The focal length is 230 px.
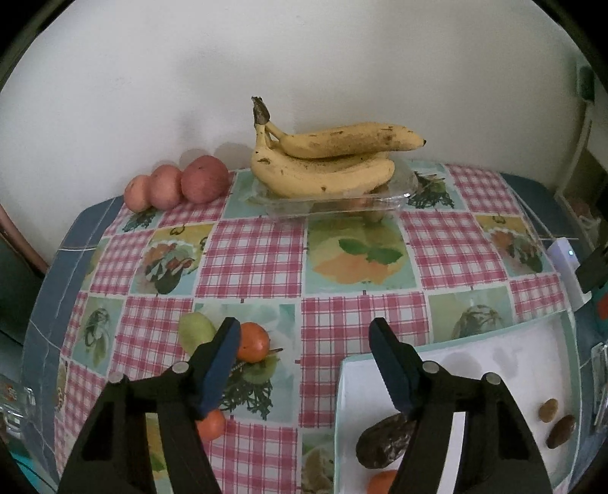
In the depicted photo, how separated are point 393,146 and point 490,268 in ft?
0.616

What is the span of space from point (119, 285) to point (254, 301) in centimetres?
23.1

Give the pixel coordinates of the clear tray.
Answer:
[334,203]

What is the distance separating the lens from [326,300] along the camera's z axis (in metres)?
0.225

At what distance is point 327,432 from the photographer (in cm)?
15.9

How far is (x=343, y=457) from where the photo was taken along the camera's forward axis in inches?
5.57

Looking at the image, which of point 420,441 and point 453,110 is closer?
point 420,441

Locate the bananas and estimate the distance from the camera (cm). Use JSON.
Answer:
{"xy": [322, 160], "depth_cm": 27.3}

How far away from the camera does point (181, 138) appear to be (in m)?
0.348

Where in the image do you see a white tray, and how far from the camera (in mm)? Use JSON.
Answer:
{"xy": [474, 361], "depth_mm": 166}

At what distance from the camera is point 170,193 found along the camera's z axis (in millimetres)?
331

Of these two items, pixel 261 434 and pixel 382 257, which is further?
pixel 382 257

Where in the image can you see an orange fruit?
(379, 481)

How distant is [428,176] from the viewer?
0.324 m

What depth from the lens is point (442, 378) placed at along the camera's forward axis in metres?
0.065

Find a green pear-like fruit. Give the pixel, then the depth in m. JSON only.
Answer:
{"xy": [196, 333], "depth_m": 0.190}

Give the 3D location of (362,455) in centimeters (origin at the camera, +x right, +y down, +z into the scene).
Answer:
(4.3, 14.2, 12.2)

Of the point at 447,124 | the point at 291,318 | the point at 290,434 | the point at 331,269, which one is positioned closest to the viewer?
the point at 290,434

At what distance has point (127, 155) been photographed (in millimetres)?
361

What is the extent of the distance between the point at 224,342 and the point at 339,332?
0.139m

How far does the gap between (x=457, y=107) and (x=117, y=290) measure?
614 mm

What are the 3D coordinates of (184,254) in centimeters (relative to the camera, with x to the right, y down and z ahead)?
(-16.0, -0.9, 28.7)
